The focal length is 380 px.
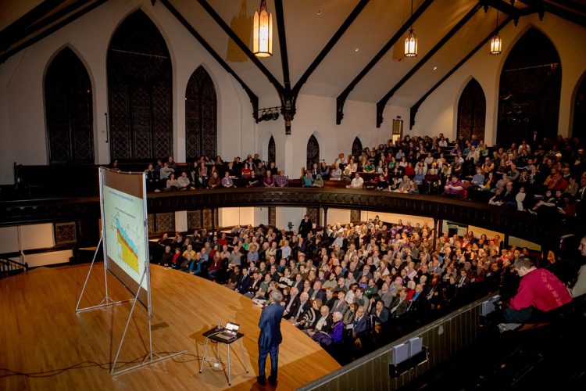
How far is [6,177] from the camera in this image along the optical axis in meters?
14.1

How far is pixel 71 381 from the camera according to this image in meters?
4.88

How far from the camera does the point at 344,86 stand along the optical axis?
1789 centimetres

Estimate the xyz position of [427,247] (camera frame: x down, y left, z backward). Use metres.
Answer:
(1.84, -4.78, -13.62)

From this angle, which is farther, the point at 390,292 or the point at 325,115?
the point at 325,115

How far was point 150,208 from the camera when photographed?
1404 cm

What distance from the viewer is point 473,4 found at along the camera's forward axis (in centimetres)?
1518

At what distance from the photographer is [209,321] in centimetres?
678

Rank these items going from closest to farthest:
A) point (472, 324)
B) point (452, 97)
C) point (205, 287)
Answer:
point (472, 324)
point (205, 287)
point (452, 97)

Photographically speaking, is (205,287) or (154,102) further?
(154,102)

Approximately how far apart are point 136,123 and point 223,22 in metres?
6.17

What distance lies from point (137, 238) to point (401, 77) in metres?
16.7

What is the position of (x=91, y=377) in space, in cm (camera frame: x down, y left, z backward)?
(235, 262, -497)

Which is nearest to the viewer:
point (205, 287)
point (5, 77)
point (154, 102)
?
point (205, 287)

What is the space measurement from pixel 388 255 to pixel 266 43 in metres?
7.88

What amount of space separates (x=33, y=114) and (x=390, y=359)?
15.8 meters

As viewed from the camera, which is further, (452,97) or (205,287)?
(452,97)

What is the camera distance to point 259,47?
5.80 m

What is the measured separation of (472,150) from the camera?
1527cm

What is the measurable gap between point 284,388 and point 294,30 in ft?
38.4

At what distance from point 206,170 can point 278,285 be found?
307 inches

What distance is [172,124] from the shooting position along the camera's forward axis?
17516mm

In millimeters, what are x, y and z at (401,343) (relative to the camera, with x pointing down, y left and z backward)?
(1503, -1106, -3895)
